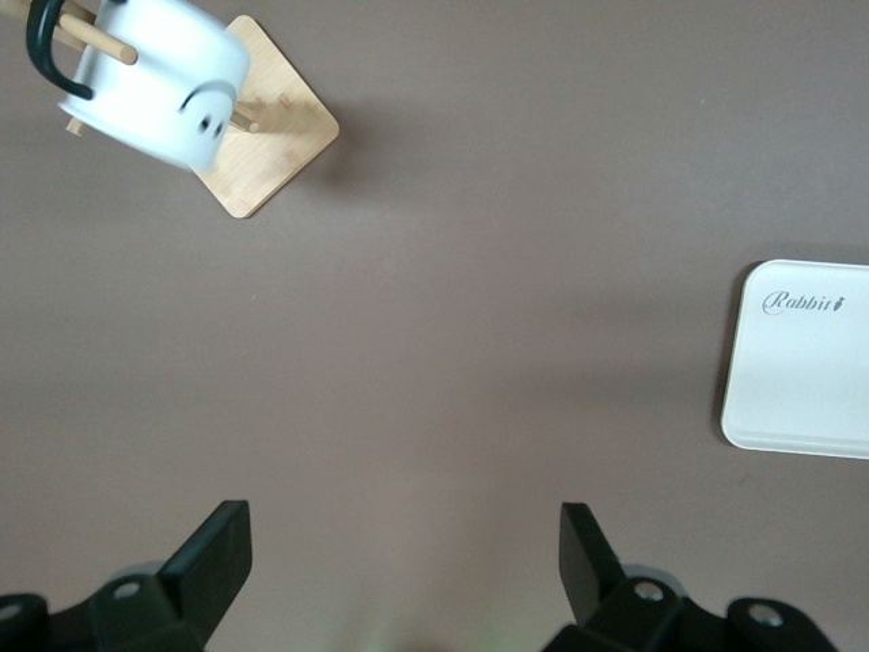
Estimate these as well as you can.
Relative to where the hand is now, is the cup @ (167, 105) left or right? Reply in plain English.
For alignment with the cup @ (167, 105), the direction of travel is left.

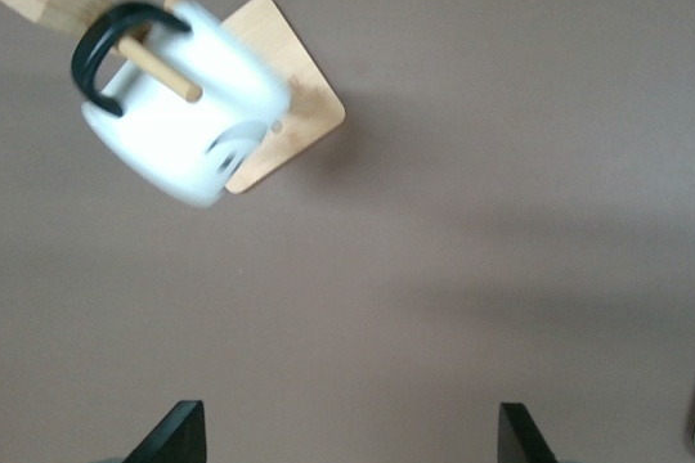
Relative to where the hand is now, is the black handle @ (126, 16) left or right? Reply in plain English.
For alignment with the black handle @ (126, 16), the direction of travel is left.

